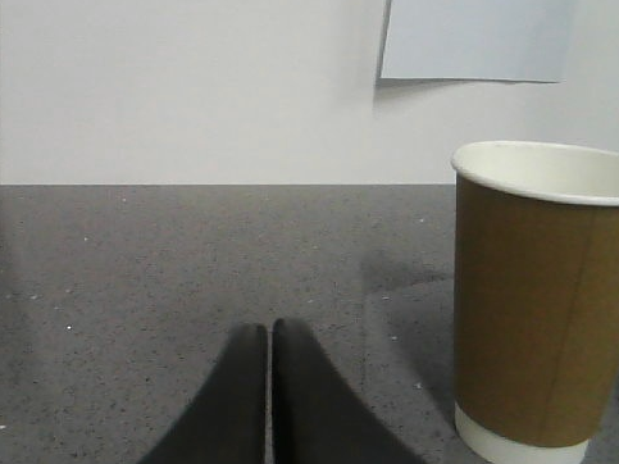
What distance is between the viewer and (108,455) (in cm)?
27.6

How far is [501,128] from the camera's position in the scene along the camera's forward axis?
68.8 centimetres

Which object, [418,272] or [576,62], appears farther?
[576,62]

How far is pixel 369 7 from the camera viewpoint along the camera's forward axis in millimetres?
629

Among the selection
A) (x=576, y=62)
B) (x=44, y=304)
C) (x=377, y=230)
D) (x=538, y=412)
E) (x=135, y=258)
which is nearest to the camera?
(x=538, y=412)

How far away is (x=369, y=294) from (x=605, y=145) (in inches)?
15.98

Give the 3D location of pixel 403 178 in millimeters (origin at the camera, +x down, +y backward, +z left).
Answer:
(-58, -696, -102)

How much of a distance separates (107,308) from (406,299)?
0.656 ft

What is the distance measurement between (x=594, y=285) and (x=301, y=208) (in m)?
0.39

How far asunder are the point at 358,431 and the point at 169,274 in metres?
0.39

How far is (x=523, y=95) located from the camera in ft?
2.23

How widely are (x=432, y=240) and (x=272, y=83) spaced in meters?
0.23

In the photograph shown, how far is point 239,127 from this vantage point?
0.66 m

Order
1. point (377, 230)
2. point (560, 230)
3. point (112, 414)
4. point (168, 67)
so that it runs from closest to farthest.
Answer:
point (560, 230) < point (112, 414) < point (377, 230) < point (168, 67)

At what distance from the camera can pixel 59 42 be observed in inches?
23.79

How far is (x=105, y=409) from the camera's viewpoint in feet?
1.01

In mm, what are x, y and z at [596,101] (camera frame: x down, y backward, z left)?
(-138, -691, -302)

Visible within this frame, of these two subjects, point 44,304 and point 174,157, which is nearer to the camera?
point 44,304

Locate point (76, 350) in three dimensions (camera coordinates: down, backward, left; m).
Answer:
(0.067, -0.355, 0.131)

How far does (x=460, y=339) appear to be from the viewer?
292 millimetres

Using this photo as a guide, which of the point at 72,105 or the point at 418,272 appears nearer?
the point at 418,272

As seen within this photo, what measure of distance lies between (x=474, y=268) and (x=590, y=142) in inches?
20.04

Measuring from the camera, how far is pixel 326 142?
26.47 inches
